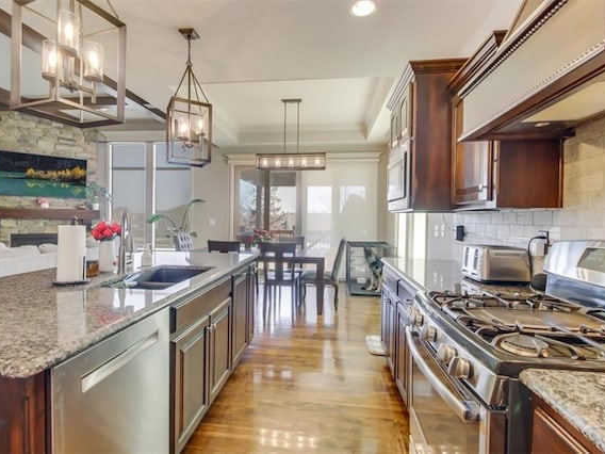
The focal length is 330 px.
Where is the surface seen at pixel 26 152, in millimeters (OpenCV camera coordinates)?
(-5049, -1354, 5906)

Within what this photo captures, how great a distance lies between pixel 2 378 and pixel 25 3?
165 cm

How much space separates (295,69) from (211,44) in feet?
2.67

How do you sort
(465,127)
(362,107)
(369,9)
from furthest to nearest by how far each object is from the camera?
(362,107)
(369,9)
(465,127)

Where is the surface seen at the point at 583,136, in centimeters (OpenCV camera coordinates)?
(135, -43, 161)

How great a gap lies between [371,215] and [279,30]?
451cm

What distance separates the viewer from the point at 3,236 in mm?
5688

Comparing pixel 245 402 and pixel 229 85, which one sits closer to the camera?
pixel 245 402

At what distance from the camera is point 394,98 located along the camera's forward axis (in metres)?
3.02

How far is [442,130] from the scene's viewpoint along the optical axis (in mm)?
2380

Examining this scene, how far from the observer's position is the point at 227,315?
233cm

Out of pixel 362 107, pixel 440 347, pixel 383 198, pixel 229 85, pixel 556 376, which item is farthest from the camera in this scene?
pixel 383 198

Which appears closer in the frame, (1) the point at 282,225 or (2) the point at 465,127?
(2) the point at 465,127

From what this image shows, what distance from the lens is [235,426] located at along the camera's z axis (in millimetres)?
2047

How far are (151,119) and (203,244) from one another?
8.47 feet

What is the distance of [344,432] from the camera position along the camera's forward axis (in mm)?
2024

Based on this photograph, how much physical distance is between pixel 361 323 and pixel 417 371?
249cm

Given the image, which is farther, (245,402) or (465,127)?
(245,402)

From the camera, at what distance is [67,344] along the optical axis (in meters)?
0.91

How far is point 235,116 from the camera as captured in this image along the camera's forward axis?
5.67 meters

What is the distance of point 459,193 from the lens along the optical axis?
7.49ft

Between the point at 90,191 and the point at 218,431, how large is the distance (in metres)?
6.16

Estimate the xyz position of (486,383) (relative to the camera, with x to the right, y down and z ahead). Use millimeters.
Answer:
(487, 414, 884)
